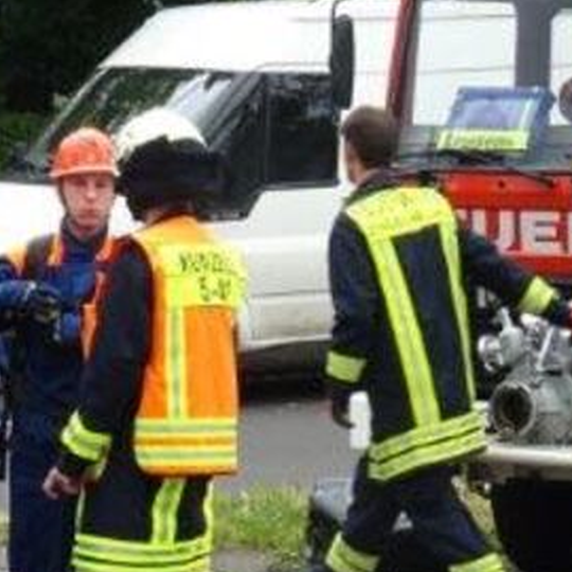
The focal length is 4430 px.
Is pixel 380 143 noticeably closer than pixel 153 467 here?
No

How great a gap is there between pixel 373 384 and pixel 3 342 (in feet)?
7.35

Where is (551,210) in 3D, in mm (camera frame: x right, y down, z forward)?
(925, -262, 15418)

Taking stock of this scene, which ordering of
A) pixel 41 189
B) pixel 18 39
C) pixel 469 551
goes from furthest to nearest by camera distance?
pixel 18 39, pixel 41 189, pixel 469 551

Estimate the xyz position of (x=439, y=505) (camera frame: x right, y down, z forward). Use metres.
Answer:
(0.50, 0.71, 14.31)

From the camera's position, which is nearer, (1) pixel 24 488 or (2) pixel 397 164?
(1) pixel 24 488

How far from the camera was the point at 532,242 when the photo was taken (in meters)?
15.5

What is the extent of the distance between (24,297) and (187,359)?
643 millimetres

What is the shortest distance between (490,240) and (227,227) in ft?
38.3

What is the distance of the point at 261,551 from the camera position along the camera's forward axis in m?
17.5

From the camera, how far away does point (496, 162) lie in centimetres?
1571

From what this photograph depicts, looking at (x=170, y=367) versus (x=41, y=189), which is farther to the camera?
(x=41, y=189)

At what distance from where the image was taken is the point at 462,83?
16180 mm

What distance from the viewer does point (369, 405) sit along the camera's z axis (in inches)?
571

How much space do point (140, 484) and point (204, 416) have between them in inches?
9.4

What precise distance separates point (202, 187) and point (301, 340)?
16443mm

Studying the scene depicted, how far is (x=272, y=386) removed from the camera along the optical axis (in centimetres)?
2950

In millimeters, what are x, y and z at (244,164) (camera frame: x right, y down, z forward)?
(-254, -749, 27227)

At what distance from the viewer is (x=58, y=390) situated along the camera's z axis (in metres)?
12.1

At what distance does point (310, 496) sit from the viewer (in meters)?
17.8

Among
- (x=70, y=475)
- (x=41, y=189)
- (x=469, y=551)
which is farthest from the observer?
(x=41, y=189)

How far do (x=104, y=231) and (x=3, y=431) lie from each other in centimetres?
62

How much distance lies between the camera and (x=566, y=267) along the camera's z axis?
1540cm
